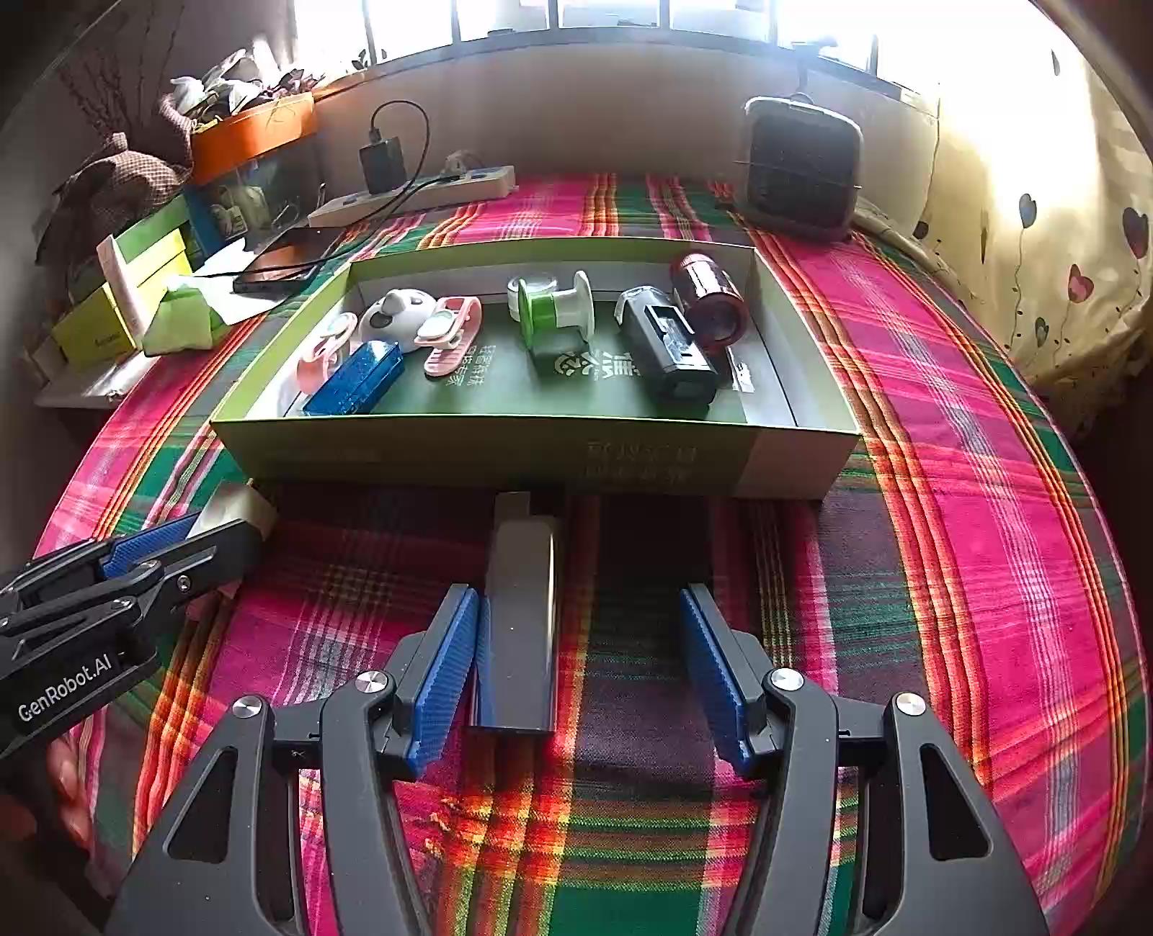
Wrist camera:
**Question:** Of the two, the box at (532, 453) and the small dark heater at (800, 173), which one is farther back?
1) the small dark heater
2) the box
**Answer:** 1) the small dark heater

**Question:** Pick the nearer of the power strip at (421, 198) and the flat dark grey bar at (522, 611).
1) the power strip
2) the flat dark grey bar
**Answer:** 2) the flat dark grey bar

**Question:** Give the depth of the green spool at (550, 310) relative to the camera.
1) 4 inches
2) 15 inches
3) 7 inches
**Answer:** 3) 7 inches

